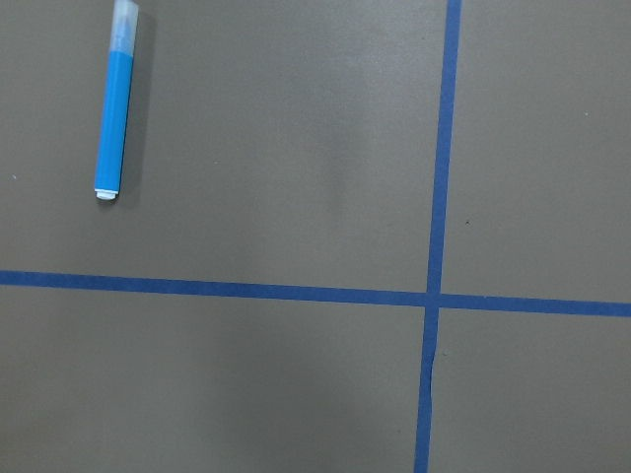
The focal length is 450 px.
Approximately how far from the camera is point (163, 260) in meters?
0.32

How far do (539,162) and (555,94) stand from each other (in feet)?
0.16

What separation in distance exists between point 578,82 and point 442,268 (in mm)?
165

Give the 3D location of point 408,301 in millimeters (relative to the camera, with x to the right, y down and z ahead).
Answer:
(66, 47, 324)

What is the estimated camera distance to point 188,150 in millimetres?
317

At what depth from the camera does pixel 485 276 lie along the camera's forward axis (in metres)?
0.33

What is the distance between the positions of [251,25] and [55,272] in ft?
0.72

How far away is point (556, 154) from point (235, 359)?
27.1 cm

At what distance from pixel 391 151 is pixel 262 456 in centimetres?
23.5

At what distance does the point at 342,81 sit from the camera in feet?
1.05

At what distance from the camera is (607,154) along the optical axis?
32.5 centimetres

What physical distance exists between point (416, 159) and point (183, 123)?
16.5 cm

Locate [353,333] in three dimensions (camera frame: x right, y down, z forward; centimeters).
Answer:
(2.7, 7.0, 32.3)

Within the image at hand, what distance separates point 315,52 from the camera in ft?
1.04

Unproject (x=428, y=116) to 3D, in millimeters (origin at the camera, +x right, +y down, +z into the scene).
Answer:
(80, -83, 321)

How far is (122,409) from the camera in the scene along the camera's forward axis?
0.32 m

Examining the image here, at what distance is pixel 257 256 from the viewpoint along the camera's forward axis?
0.32 meters

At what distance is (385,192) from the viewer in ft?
1.05
